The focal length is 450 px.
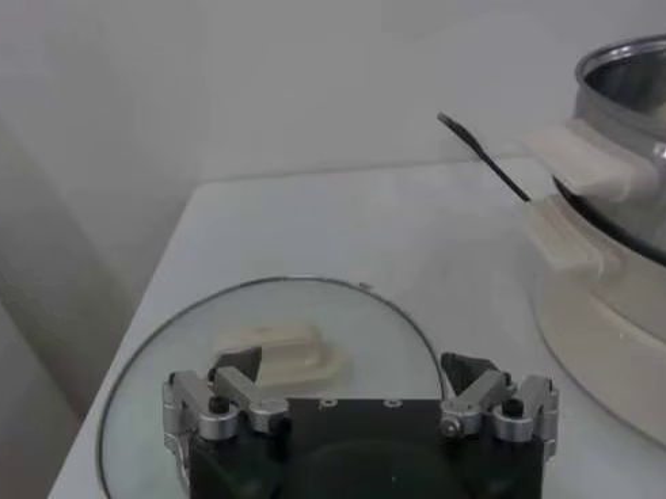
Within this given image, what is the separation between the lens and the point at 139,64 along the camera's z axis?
587mm

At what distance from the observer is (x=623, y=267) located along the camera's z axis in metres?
0.284

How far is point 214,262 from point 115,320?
17.32 inches

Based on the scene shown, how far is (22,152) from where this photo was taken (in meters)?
0.643

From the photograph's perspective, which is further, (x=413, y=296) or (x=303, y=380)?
(x=413, y=296)

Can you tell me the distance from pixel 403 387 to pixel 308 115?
0.418 m

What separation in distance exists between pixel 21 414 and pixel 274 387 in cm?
54.0

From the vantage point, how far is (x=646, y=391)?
0.998ft

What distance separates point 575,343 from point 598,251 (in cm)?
9.8

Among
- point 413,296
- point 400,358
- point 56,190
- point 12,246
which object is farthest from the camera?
point 12,246

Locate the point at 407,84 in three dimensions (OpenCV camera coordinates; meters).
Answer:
(0.104, -0.230, 0.624)

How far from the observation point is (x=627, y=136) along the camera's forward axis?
0.852ft

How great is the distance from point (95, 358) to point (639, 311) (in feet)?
3.061

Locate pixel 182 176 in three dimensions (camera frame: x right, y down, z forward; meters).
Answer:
(-0.230, -0.111, 0.681)

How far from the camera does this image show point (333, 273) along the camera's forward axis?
497mm

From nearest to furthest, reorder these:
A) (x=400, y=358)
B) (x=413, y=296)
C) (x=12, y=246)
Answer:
1. (x=400, y=358)
2. (x=413, y=296)
3. (x=12, y=246)

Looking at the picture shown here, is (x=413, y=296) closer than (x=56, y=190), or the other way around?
(x=413, y=296)

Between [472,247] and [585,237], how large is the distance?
22.1cm

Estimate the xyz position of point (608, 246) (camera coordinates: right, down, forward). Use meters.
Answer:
(0.177, -0.002, 0.286)

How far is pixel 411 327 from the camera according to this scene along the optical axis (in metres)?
0.424

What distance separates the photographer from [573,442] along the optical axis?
1.074ft

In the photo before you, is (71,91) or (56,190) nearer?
(71,91)

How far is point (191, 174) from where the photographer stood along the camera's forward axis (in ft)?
2.227
